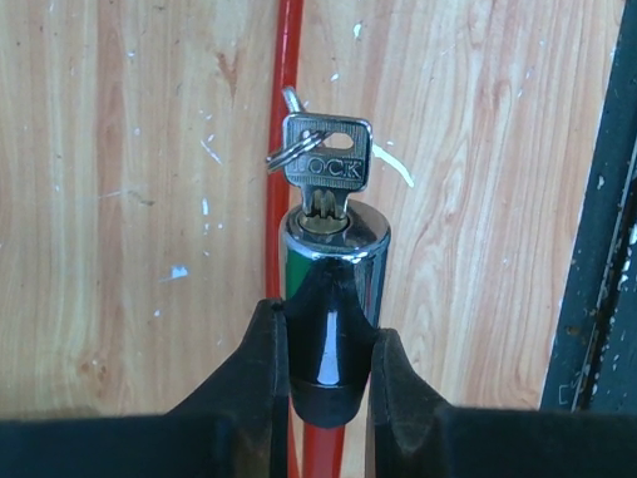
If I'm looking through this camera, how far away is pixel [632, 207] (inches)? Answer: Estimated at 11.8 in.
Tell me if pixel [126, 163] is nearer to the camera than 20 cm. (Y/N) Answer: N
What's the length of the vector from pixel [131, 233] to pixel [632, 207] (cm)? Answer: Best guess: 28.6 cm.
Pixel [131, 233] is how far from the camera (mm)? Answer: Pixel [131, 233] sits about 313 mm away.
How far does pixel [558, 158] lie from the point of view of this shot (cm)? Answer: 29.5 cm.
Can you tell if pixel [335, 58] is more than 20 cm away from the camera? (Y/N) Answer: Y
